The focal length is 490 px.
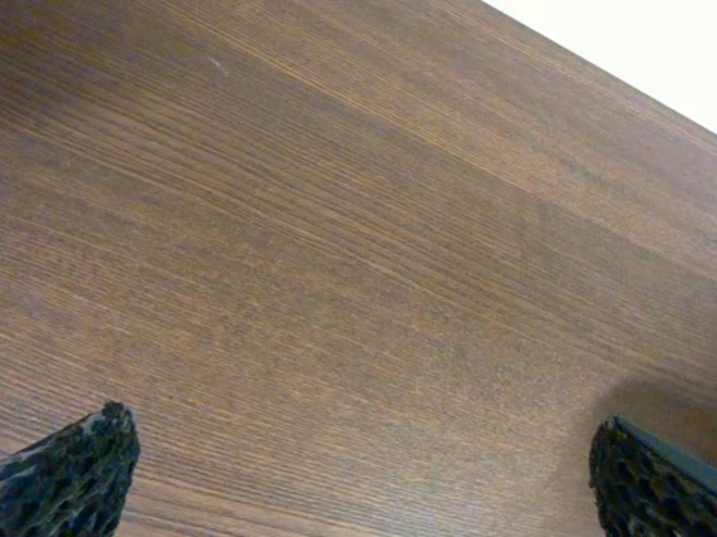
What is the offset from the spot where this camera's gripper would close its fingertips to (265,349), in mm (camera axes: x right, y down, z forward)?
(-53, 11, 175)

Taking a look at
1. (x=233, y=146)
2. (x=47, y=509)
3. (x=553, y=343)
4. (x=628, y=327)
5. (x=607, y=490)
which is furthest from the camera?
(x=628, y=327)

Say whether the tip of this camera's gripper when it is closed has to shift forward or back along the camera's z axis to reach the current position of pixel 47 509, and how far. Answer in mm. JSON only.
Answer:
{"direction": "back", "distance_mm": 25}

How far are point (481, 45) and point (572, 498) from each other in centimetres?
33.3

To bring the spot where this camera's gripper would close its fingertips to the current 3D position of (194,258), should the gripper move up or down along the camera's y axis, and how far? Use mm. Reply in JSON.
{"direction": "up", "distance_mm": 39}

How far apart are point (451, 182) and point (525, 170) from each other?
0.211 ft

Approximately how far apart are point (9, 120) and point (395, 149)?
0.222 m

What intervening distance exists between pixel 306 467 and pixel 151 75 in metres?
0.245

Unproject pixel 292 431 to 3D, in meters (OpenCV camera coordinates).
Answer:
(-0.036, 0.088, 0.263)

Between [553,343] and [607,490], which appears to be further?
[553,343]

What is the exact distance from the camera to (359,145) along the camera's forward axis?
32.2 centimetres

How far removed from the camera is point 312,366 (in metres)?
0.275

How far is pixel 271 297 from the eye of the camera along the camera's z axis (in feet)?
0.914

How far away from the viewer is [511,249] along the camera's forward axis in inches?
13.20

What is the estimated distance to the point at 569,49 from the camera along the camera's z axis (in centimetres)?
40.7

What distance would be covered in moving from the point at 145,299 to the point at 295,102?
15.4 centimetres

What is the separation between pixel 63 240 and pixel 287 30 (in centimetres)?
19.6

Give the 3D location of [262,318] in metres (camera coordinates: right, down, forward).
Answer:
(-0.054, 0.028, 0.274)

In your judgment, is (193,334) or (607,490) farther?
(193,334)

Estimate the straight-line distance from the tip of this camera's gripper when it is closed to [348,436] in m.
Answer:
0.186

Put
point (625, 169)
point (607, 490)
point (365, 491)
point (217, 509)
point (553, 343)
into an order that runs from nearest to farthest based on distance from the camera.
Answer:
1. point (607, 490)
2. point (217, 509)
3. point (365, 491)
4. point (553, 343)
5. point (625, 169)

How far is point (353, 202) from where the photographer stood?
309 mm

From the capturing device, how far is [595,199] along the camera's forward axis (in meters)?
0.370

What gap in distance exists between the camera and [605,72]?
0.413 m

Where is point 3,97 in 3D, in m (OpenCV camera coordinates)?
(-0.191, -0.092, 0.265)

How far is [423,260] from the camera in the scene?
31.3cm

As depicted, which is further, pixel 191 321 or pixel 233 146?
pixel 233 146
